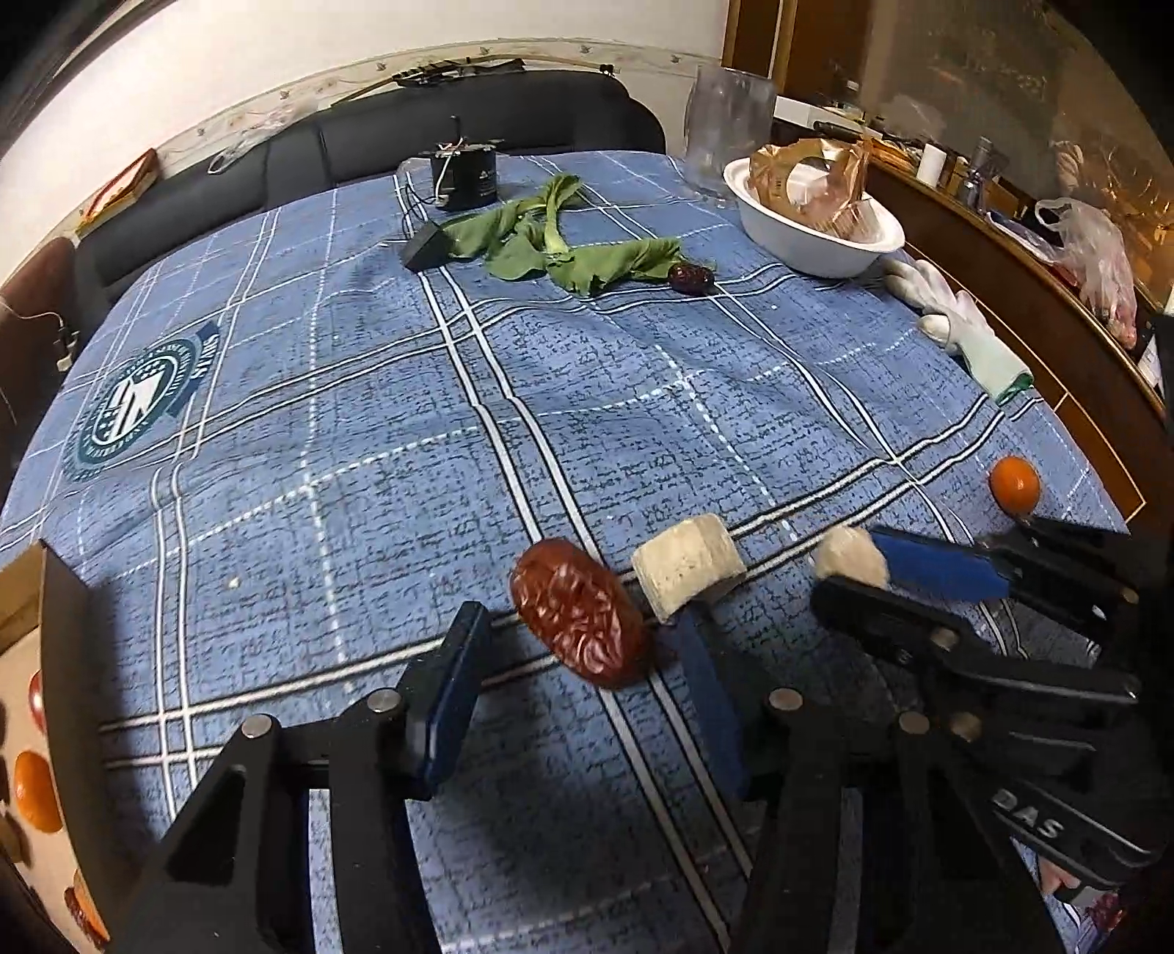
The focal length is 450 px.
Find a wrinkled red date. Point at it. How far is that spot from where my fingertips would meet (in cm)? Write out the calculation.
Where the fingertips would meet: pixel (584, 611), depth ≈ 13.1 cm
Wrinkled red date: pixel (572, 601), depth ≈ 11.2 cm
Forward = object depth − fingertip depth = 11.2 − 13.1 = -1.9 cm
Right of the fingertips ≈ -0.3 cm
Down from the fingertips ≈ -0.8 cm
Distance = √(forward² + right² + down²) = √((-1.9)² + (-0.3)² + (-0.8)²) = 2.1 cm
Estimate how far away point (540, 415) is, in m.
0.17
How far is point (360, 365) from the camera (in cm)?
19.1
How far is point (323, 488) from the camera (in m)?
0.15
